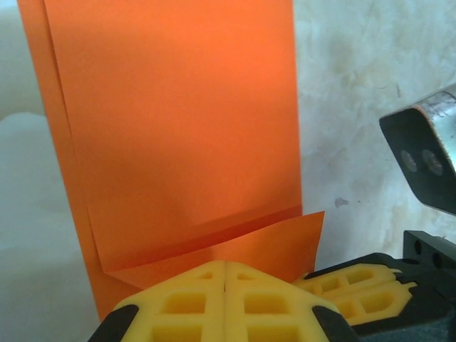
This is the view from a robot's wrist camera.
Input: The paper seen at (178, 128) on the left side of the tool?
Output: Yes.
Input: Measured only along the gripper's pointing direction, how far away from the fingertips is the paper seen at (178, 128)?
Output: 2.3 centimetres in the pointing direction.
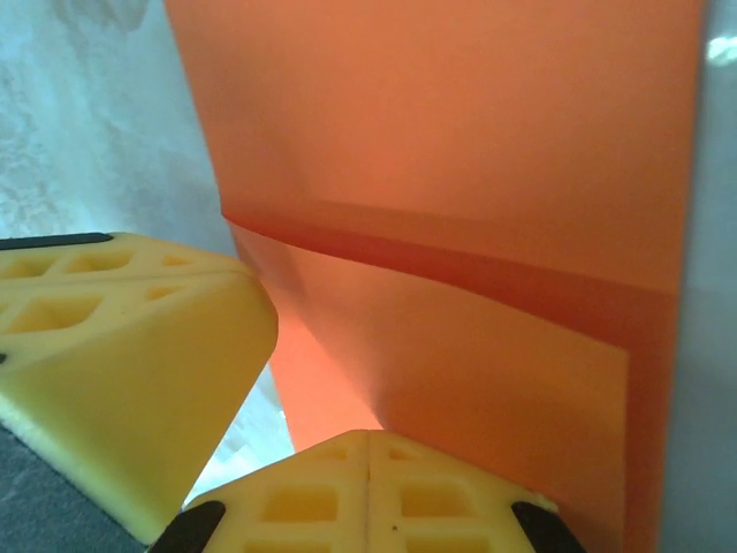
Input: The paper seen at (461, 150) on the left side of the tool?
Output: No.
